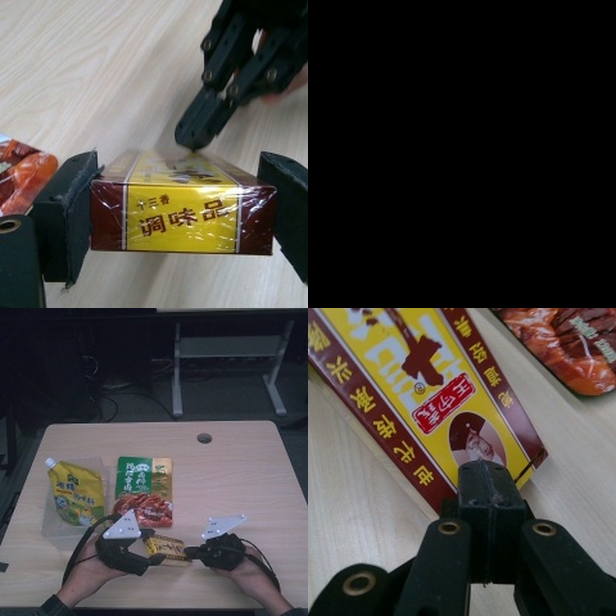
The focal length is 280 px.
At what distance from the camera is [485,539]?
3.08 inches

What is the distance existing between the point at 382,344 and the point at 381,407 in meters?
0.023

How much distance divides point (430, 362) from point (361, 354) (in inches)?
1.06

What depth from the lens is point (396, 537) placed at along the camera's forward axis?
0.142 meters

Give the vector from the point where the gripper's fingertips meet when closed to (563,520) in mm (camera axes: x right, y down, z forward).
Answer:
(44, 20, 24)

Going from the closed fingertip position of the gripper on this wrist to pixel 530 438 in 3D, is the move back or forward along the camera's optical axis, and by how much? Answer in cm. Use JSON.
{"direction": "forward", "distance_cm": 2.3}

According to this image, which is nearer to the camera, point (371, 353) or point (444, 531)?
point (444, 531)

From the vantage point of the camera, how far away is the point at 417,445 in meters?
0.112

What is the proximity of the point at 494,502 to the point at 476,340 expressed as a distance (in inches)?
2.98

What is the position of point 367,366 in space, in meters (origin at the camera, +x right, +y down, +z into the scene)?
(-0.034, -0.035, 0.100)

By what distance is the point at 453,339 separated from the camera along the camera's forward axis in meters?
0.116

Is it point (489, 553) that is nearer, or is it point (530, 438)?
point (489, 553)

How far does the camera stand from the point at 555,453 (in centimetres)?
15.5

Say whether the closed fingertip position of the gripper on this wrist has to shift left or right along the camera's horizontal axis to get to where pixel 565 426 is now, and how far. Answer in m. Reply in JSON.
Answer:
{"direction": "right", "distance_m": 0.054}

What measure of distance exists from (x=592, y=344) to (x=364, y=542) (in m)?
0.181

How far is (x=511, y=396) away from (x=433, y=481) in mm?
55

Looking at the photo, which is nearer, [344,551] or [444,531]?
[444,531]

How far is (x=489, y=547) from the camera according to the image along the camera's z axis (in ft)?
0.258

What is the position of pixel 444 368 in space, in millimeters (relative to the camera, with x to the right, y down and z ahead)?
(-7, -39, 115)

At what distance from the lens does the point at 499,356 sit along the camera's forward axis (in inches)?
7.81

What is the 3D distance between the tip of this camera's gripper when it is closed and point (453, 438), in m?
0.020

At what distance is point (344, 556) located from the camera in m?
0.141

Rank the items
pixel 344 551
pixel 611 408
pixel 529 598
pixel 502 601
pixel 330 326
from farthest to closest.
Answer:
pixel 611 408
pixel 344 551
pixel 502 601
pixel 330 326
pixel 529 598

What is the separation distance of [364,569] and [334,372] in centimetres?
6.9

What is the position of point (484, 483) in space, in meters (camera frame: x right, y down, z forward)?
(0.007, 0.007, 0.089)

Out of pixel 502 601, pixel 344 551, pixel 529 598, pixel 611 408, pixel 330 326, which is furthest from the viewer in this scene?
pixel 611 408

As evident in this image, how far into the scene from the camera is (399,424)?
0.354 feet
